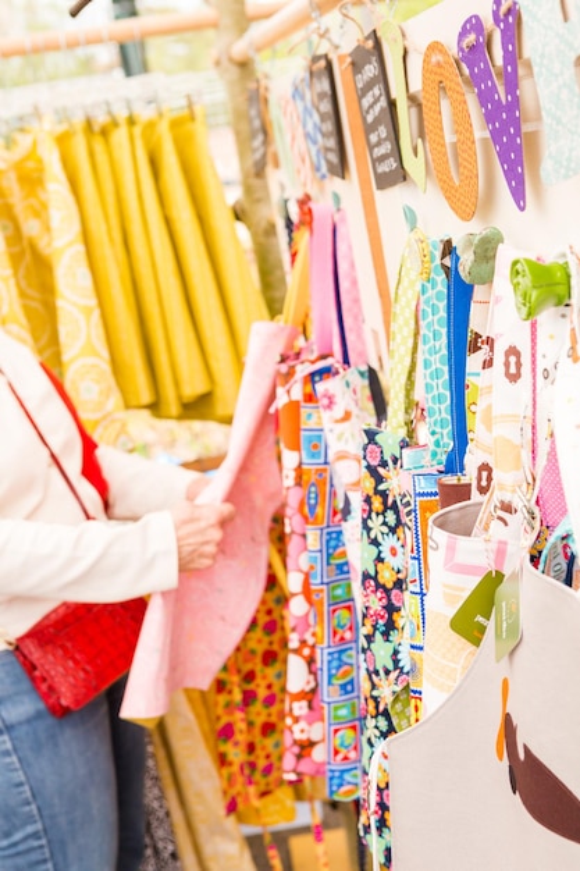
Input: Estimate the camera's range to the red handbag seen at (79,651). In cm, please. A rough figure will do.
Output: About 242 cm
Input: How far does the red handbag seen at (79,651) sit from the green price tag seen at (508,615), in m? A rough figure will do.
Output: About 1.10 m
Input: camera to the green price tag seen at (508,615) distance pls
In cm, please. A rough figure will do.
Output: About 149 cm
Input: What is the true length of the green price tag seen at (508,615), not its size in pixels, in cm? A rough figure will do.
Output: About 9 cm
